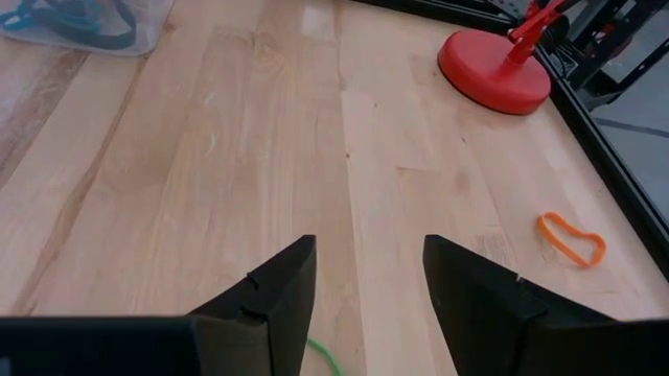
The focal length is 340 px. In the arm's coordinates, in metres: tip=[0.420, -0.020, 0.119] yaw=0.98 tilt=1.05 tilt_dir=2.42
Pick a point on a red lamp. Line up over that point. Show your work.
Red lamp: pixel (488, 64)
Where the gripper would land: (307, 346)
Gap right in the picture ≈ 0.201 m
Gap up in the picture ≈ 0.326 m
Picture right, in the arm's axes = (cos(yaw), sin(yaw)) = (cos(0.98), sin(0.98)) = (0.557, 0.830)
Picture up, in the arm's axes = (-sin(yaw), cos(yaw)) = (-0.830, 0.557)
Move = gap right × picture right + gap up × picture up = 0.201 × (0.557, 0.830) + 0.326 × (-0.830, 0.557) = (-0.159, 0.348) m
Target = tip + move = (0.420, -0.020) + (-0.159, 0.348) = (0.261, 0.328) m
Length of the move = √((-0.159)² + 0.348²) = 0.383 m
Lined up before the move (within 0.02 m)? 0.383 ≥ 0.02, so no
